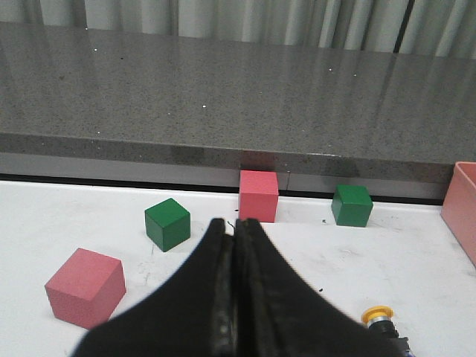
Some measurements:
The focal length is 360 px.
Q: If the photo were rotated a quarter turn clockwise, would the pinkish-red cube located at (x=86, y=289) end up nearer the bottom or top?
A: top
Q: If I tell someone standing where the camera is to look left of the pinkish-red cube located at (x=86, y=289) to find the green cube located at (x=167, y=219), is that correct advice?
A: no
